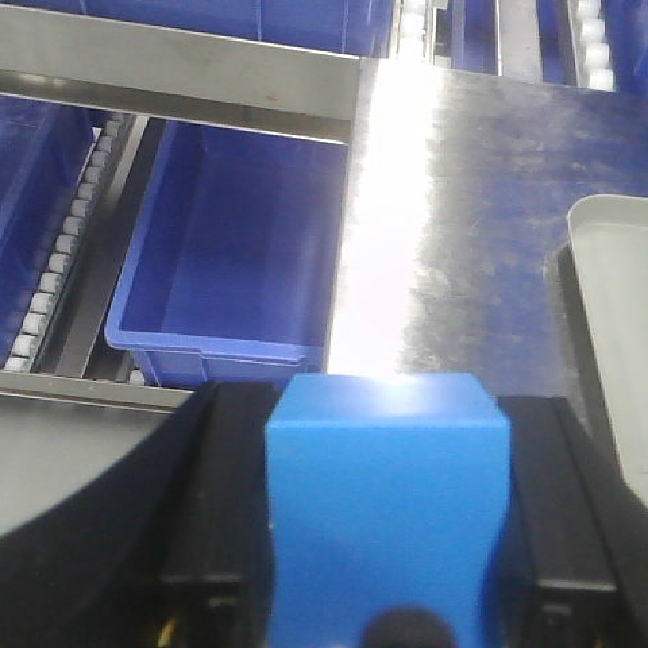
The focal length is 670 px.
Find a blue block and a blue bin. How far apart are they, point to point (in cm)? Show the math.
Blue block: pixel (389, 466), depth ~ 9.1 cm
Blue bin: pixel (227, 280), depth ~ 99.6 cm
Offset across the image ~ 22.2 cm
Depth offset = 99.6 - 9.1 = 90.5 cm
Straight-line distance = sqrt(offset across the image**2 + depth offset**2) = sqrt(22.2**2 + 90.5**2) = 93.2 cm
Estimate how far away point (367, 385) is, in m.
0.112
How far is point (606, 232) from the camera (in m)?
0.415
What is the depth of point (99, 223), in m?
1.107
